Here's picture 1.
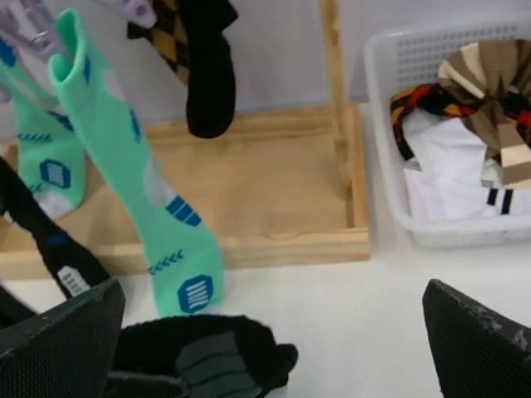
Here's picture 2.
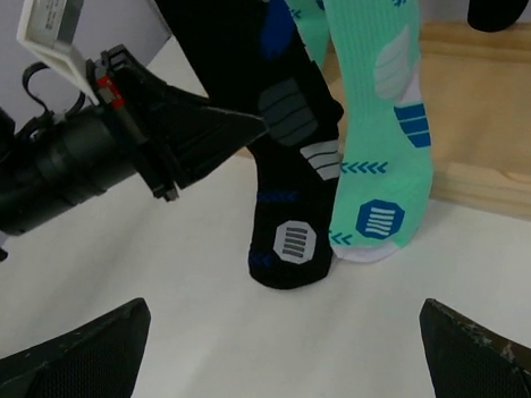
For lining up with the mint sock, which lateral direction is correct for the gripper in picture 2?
right
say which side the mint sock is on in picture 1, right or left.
left
